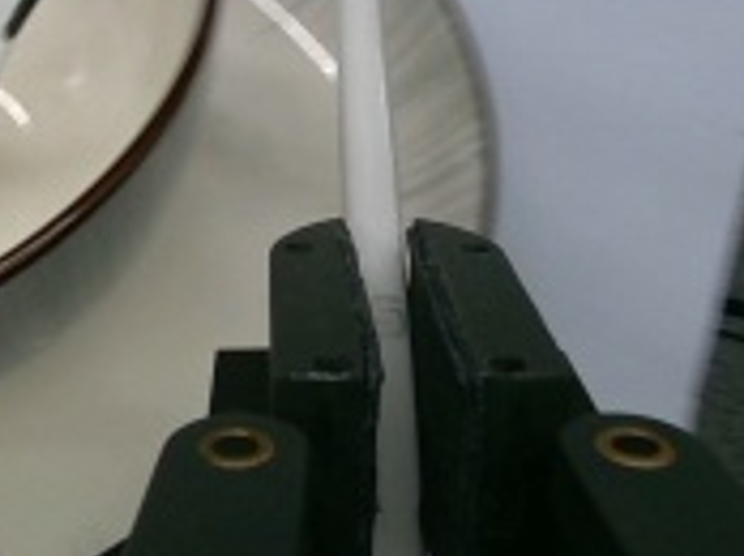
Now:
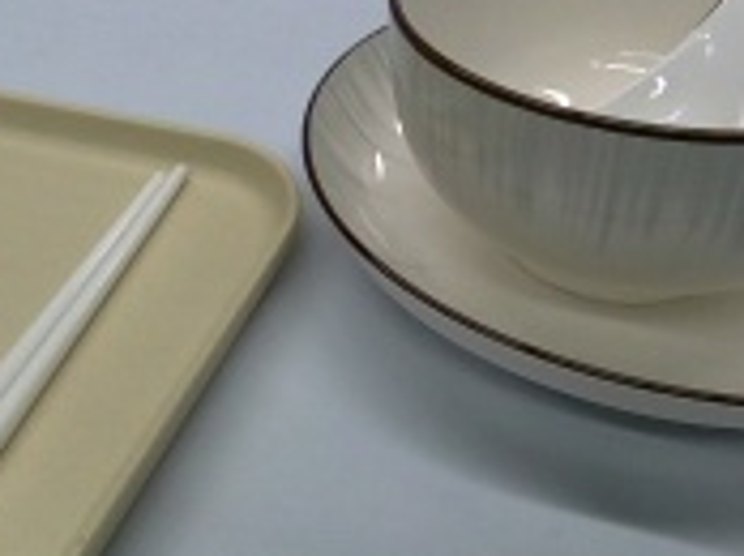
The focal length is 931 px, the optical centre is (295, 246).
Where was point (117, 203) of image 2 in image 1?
out of view
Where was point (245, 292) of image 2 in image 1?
out of view
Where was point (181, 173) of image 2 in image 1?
out of view
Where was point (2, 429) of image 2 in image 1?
out of view
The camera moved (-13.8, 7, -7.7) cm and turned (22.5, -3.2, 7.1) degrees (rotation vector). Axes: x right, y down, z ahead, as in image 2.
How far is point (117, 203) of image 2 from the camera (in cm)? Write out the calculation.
Match in image 1: out of view, so can't triangulate
Depth: about 25.6 cm
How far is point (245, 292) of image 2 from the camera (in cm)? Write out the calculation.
Match in image 1: out of view, so can't triangulate
Depth: about 21.0 cm
